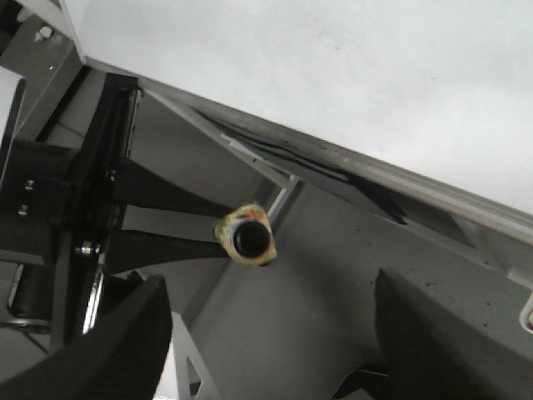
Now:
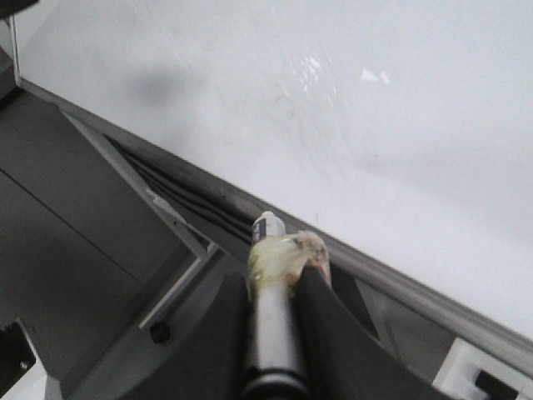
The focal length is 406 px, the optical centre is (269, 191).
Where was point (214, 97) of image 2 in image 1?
[256, 44]
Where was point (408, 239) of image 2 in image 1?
[481, 162]
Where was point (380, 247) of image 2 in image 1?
[451, 174]
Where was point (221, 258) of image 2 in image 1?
[303, 187]
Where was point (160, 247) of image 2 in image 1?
[246, 185]
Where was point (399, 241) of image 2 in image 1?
[471, 165]
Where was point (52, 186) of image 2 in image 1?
[140, 148]
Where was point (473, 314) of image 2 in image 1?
out of view
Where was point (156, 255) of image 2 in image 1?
[244, 193]
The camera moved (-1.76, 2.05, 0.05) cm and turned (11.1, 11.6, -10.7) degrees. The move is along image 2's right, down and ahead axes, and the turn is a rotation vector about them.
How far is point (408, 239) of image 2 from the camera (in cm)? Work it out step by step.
Same point in image 1: (481, 162)
Lens distortion: small
Without the rotation = (481, 162) rotated by (-11.1, -11.6, 10.7) degrees = (382, 270)
Disparity in y = 270 − 239 = 31 px
Pixels from centre = 270 − 191 = 79 px
Depth = (focal length × move down − pixels from centre × move ahead) / disparity = (406 × 2.05 − 79 × 0.05) / 31 = (832.3 − 3.95) / 31 = 828.35 / 31 = 26.7 cm
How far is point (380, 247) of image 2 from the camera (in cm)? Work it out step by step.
Same point in image 1: (451, 174)
Lens distortion: small
Without the rotation = (451, 174) rotated by (-11.1, -11.6, 10.7) degrees = (355, 277)
Disparity in y = 277 − 247 = 30 px
Pixels from centre = 277 − 191 = 86 px
Depth = (focal length × move down − pixels from centre × move ahead) / disparity = (406 × 2.05 − 86 × 0.05) / 30 = (832.3 − 4.3) / 30 = 828 / 30 = 27.6 cm
